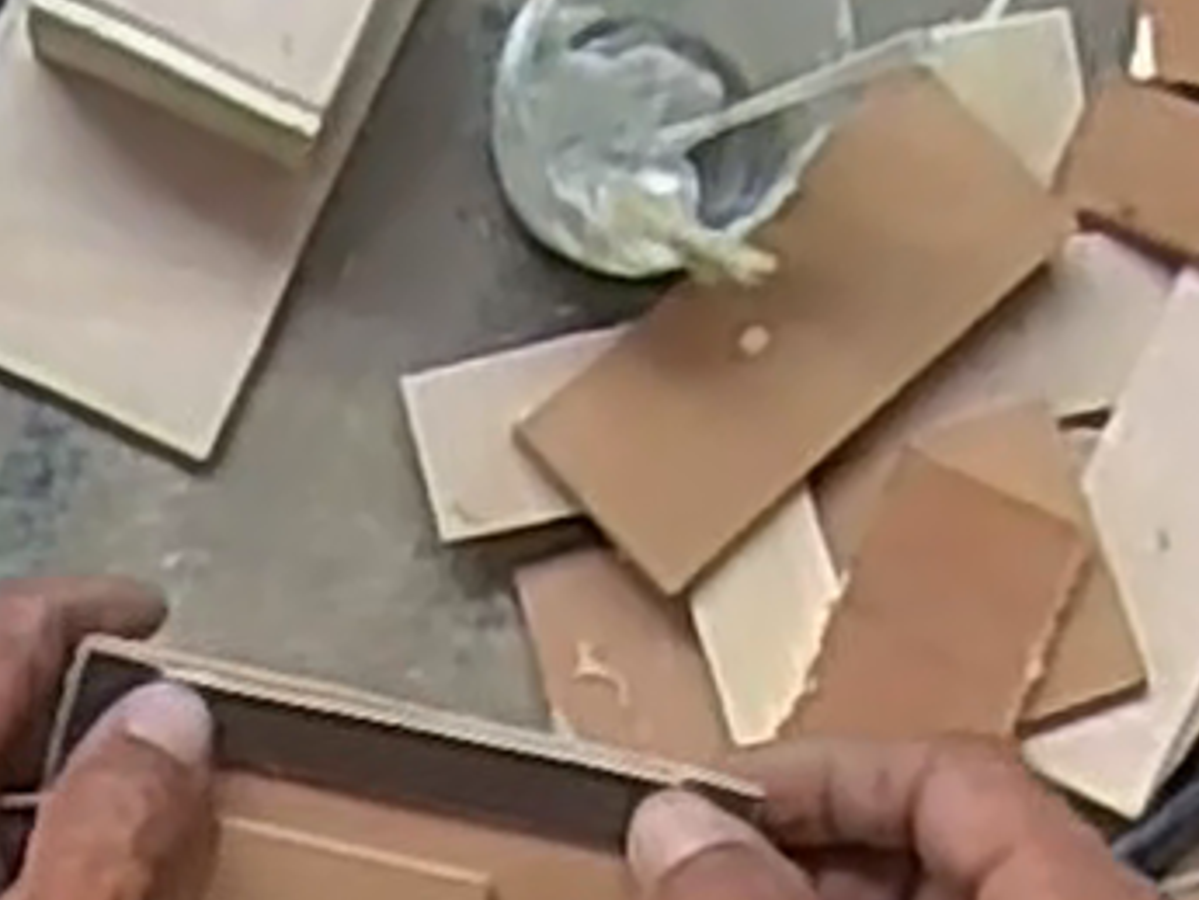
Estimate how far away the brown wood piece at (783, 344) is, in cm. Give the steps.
Edges: (599, 528), (999, 138)
Real size ≈ 11.1 cm
Size in pixels = √((999 - 599)² + (528 - 138)²) = 559 px
Focal length ≈ 2720 px
Depth = focal length × real size / size in pixels = 2720 × 11.1 / 559 = 54.0 cm
